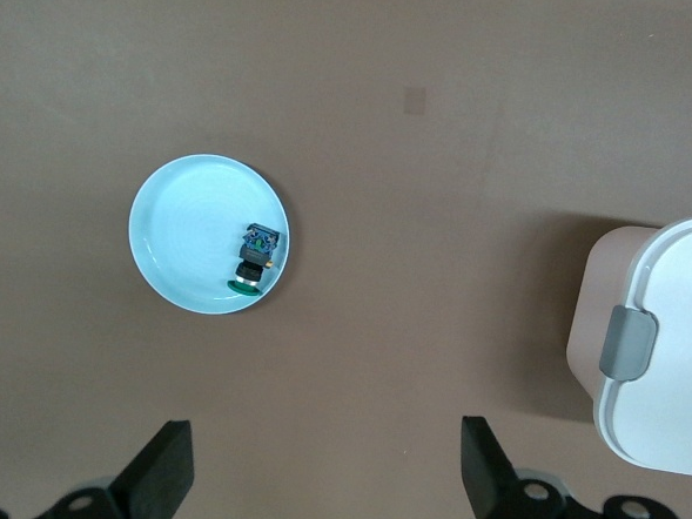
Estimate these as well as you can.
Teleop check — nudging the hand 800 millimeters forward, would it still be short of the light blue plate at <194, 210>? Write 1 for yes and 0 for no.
0
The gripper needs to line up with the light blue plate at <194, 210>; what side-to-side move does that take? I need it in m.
0.180 meters to the left
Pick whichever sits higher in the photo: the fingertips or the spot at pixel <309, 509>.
the fingertips
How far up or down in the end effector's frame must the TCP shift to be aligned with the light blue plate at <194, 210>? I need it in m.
0.080 meters up
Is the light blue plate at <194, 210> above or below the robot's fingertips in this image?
above
